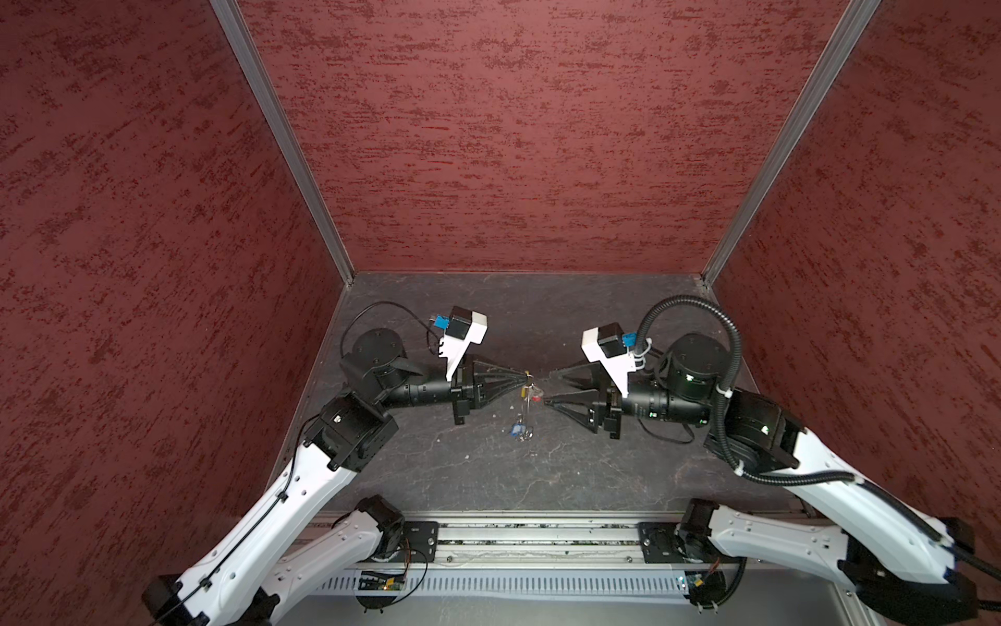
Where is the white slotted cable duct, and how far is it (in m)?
(326, 587), 0.556 m
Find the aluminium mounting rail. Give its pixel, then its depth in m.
(468, 543), 0.767 m
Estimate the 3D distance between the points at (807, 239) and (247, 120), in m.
1.273
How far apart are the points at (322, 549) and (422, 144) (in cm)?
84.7
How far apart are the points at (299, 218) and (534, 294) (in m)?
0.689
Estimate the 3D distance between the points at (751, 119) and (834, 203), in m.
0.270
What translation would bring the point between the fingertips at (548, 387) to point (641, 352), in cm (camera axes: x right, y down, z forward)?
10.3, -5.9, -8.5
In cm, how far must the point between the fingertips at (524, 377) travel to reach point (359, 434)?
22.1
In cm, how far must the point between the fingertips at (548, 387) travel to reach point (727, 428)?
22.3
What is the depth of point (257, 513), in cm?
41.3
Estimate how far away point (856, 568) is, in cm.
46.3
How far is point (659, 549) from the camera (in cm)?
74.4
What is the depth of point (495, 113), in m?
0.867
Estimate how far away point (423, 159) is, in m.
0.959
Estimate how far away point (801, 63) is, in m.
0.804
